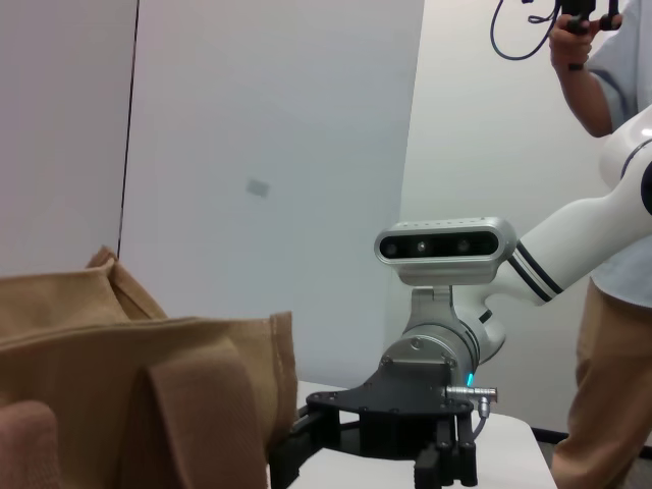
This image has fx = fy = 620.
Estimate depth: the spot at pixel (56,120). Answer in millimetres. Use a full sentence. In this image, the depth of the spot at pixel (56,120) is roughly 740mm.
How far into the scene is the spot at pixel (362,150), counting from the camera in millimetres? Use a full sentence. The spot at pixel (362,150) is at a depth of 871mm.
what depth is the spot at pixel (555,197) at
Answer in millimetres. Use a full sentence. From the lens, the spot at pixel (555,197) is about 2100mm away.
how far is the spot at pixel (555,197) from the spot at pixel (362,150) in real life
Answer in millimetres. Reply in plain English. Straight-line distance, the spot at pixel (362,150) to the spot at pixel (555,197): 1431mm.
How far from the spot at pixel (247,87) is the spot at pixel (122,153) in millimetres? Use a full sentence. The real-world distance between the spot at pixel (122,153) and the spot at pixel (247,87) is approximately 205mm.
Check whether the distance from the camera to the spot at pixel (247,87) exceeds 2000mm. no
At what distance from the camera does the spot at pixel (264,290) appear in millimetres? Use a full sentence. The estimated depth of the spot at pixel (264,290) from the camera is 913mm.
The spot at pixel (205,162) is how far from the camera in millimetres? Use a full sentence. The range from the camera to the spot at pixel (205,162) is 908mm.
